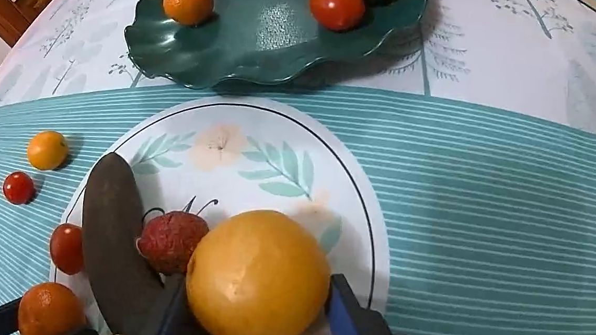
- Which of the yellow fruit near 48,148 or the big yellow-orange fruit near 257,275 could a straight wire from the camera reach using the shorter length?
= the big yellow-orange fruit
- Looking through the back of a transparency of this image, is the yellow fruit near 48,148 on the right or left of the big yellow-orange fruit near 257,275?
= right
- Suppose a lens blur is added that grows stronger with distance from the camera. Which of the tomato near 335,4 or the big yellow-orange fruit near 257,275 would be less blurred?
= the big yellow-orange fruit
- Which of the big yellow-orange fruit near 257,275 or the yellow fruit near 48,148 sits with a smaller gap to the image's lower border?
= the big yellow-orange fruit
